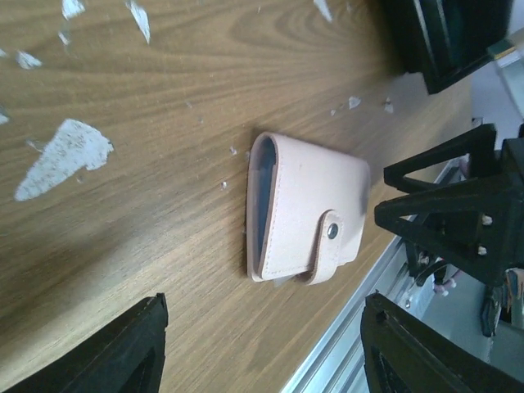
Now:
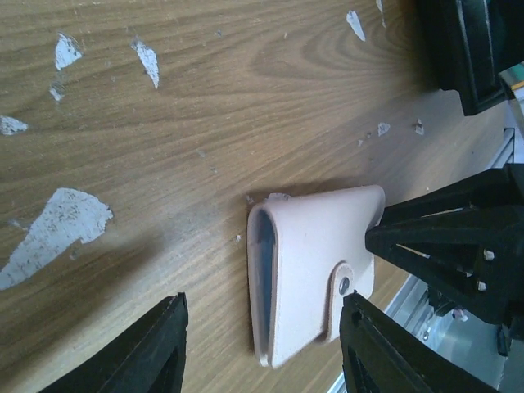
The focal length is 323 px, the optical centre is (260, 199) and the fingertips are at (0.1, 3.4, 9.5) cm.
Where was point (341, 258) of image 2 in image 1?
[332, 207]
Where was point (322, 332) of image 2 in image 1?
[307, 270]
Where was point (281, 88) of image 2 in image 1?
[257, 55]
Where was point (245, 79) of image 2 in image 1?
[225, 44]
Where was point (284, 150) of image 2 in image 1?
[263, 110]
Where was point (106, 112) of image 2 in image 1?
[106, 58]
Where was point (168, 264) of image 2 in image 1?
[163, 200]
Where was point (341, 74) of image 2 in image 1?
[311, 48]
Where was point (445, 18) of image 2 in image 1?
[405, 4]
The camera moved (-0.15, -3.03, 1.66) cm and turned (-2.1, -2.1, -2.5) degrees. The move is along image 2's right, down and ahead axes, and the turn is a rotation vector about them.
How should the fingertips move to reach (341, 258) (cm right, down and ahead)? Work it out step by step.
In image 1: (332, 207)
Lens distortion: small
With the camera's turn undone = (332, 207) rotated by (2.1, 2.1, 2.5) degrees = (344, 199)
Disparity in y = 199 - 258 = -59 px
Pixels from centre = 199 - 199 = 0 px
Depth = (focal length * move down - pixels from centre * move ahead) / disparity = (323 * (-3.03) - 0 * 1.66) / (-59) = (-978.69 - 0) / (-59) = -978.69 / (-59) = 16.6 cm
Right of the camera = (x - centre x) * depth / focal length = (341 - 260) * 16.6 / 323 = 4.2 cm
Down from the camera = (y - centre y) * depth / focal length = (258 - 199) * 16.6 / 323 = 3.0 cm
Offset = (right, down, depth) - fingertips = (4.2, 3.0, 16.6) - (0.1, 3.4, 9.5) = (4.1, -0.4, 7.1) cm
Between the fingers? no
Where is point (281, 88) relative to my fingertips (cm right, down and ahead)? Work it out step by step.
In image 1: (257, 55)
Lens distortion: small
With the camera's turn undone = (257, 55) rotated by (2.1, 2.1, 2.5) degrees = (276, 41)
Disparity in y = 41 - 88 = -47 px
Pixels from centre = 41 - 199 = -158 px
Depth = (focal length * move down - pixels from centre * move ahead) / disparity = (323 * (-3.03) - (-158) * 1.66) / (-47) = (-978.69 - (-262.28)) / (-47) = -716.41 / (-47) = 15.2 cm
Right of the camera = (x - centre x) * depth / focal length = (281 - 260) * 15.2 / 323 = 1.0 cm
Down from the camera = (y - centre y) * depth / focal length = (88 - 199) * 15.2 / 323 = -5.2 cm
Offset = (right, down, depth) - fingertips = (1.0, -5.2, 15.2) - (0.1, 3.4, 9.5) = (0.9, -8.6, 5.7) cm
Between the fingers? no
